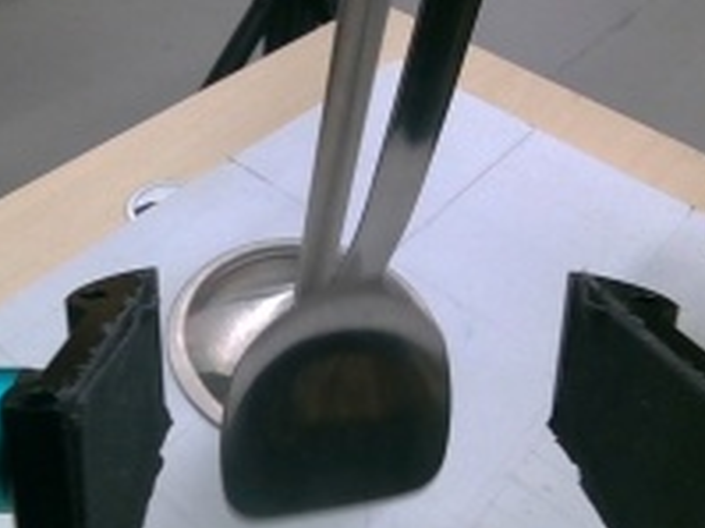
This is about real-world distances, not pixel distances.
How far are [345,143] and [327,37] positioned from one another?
39.4 cm

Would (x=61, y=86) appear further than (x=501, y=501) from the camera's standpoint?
Yes

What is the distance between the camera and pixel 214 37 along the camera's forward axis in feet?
5.912

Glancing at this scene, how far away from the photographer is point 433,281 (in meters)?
0.466

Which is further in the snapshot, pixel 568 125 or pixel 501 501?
pixel 568 125

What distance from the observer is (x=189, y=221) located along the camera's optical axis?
1.535ft

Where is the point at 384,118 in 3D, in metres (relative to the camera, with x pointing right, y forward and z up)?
(0.022, 0.578, 0.107)

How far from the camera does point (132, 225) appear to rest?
45.8 centimetres

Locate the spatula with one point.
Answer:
(338,412)

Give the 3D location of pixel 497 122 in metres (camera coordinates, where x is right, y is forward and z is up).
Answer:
(0.108, 0.596, 0.106)

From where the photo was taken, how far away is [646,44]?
2.077 meters

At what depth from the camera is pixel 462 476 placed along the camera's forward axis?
0.374m

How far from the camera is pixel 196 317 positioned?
0.411 meters

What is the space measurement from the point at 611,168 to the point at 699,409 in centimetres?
52.6

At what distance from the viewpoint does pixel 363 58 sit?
288 mm

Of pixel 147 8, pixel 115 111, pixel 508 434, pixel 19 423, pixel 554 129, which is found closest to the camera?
pixel 19 423

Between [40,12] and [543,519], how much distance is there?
69.94 inches

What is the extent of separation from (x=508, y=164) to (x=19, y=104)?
4.172ft
